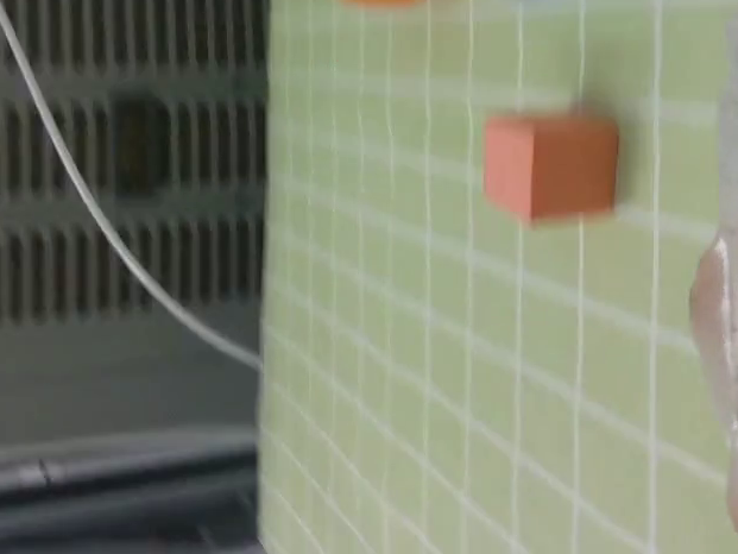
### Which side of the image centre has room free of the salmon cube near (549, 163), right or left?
Left

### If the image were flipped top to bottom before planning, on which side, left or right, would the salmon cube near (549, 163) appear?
Right

